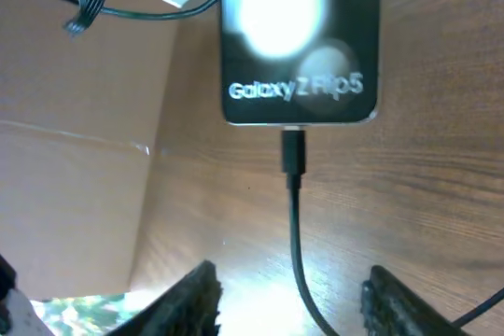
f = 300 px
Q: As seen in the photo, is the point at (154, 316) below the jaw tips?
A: Yes.
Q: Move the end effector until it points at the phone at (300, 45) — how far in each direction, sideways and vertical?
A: Go 0.2 cm to the right and 6.5 cm up.
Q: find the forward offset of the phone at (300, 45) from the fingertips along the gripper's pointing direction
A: 5.4 cm ahead.
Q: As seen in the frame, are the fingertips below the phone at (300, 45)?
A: Yes.
